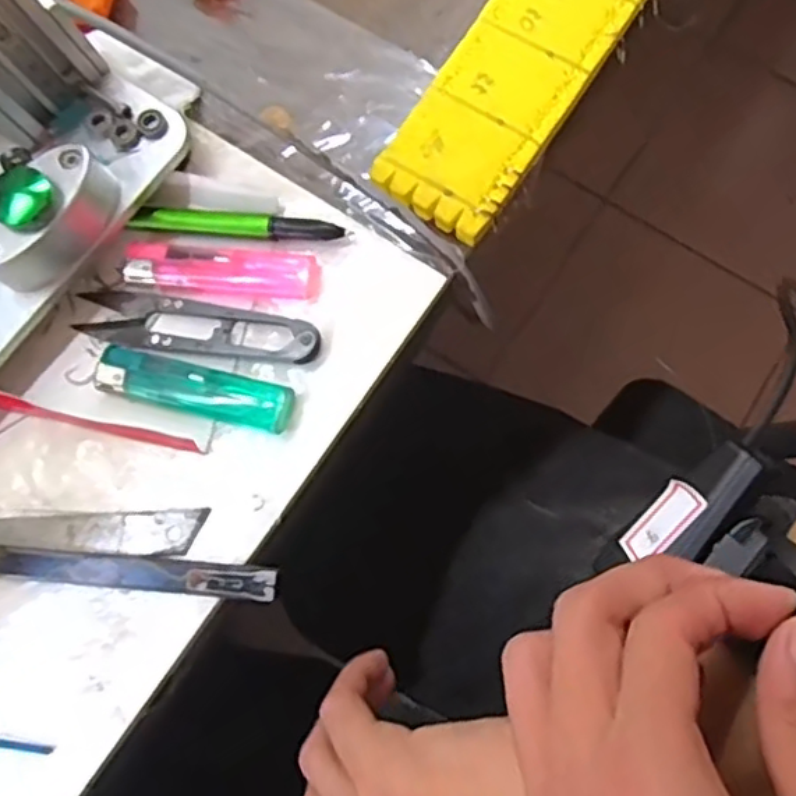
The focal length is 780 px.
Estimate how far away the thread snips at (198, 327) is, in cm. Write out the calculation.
Edge pixels: (82, 298), (321, 336)
True size: about 9.8 cm
Size in the image = sqrt((321 - 82)^2 + (336 - 298)^2) = 242 px
Depth = focal length * true size / size in the image = 780 * 9.8 / 242 = 31.6 cm
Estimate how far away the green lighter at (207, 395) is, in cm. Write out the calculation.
Edge pixels: (97, 363), (293, 413)
True size: about 8.0 cm
Size in the image = sqrt((293 - 97)^2 + (413 - 363)^2) = 202 px
Depth = focal length * true size / size in the image = 780 * 8.0 / 202 = 30.9 cm
